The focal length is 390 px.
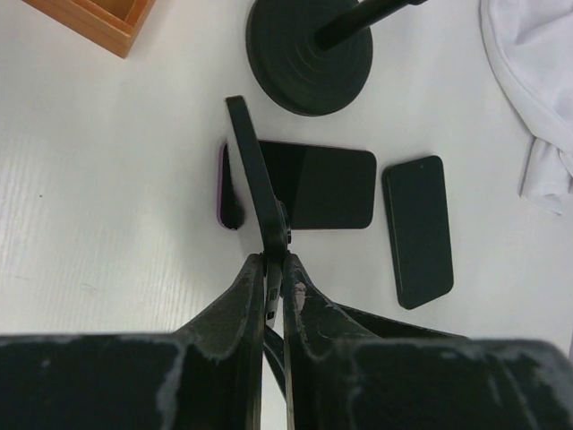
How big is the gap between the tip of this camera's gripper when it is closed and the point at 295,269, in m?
0.028

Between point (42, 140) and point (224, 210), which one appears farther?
point (224, 210)

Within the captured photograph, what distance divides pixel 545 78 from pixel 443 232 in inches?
7.91

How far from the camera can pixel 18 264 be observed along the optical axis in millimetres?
246

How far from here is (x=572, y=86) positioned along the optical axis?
42.5 cm

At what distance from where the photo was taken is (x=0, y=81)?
0.232 metres

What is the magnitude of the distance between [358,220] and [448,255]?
12.2 cm

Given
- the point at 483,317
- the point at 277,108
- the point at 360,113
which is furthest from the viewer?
the point at 483,317

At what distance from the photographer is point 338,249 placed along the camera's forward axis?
352 mm

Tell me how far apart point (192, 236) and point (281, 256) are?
0.177 meters

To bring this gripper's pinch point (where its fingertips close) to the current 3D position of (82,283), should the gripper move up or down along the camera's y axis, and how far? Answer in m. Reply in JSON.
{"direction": "down", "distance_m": 0.028}

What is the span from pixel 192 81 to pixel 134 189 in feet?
0.294

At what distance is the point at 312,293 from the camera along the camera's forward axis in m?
0.103

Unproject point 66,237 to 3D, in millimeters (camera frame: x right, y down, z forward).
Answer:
(-148, 15, 256)

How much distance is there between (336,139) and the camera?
340 mm

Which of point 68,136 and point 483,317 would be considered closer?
point 68,136

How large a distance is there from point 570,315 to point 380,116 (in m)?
0.413

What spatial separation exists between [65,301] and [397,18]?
1.191 ft

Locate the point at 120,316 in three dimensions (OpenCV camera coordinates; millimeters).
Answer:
(-120, 74, 277)

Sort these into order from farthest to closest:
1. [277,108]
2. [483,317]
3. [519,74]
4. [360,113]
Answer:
[483,317], [519,74], [360,113], [277,108]

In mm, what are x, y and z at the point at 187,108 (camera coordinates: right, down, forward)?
(-73, -78, 283)

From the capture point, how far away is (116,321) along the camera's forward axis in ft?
0.904

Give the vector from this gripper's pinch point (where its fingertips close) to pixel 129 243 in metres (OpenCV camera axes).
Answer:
(-0.108, 0.001, 0.125)

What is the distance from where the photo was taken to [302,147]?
31.7cm

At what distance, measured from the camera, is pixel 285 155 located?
311 mm

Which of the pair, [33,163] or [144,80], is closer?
[33,163]

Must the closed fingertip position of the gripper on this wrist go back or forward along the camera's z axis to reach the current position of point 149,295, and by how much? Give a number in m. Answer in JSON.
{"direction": "forward", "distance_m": 0.135}
